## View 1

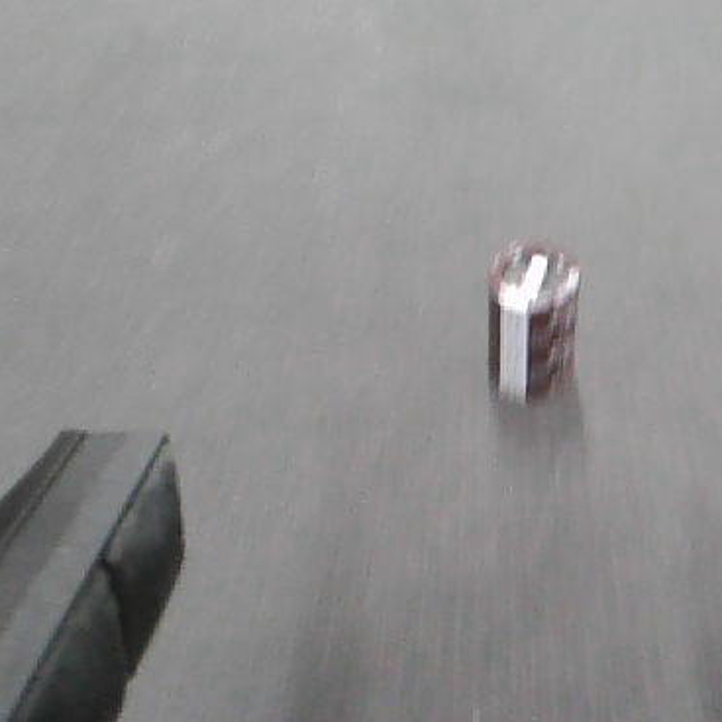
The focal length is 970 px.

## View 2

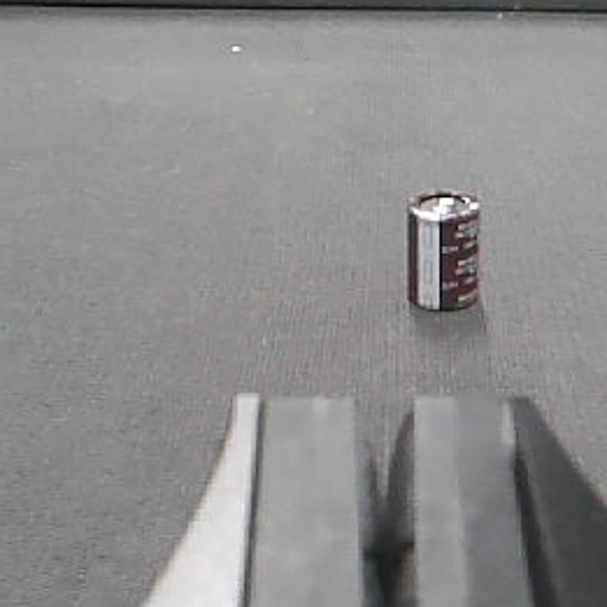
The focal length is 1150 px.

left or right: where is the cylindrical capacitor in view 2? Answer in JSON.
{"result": "right"}
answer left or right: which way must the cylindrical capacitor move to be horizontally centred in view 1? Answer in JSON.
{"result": "left"}
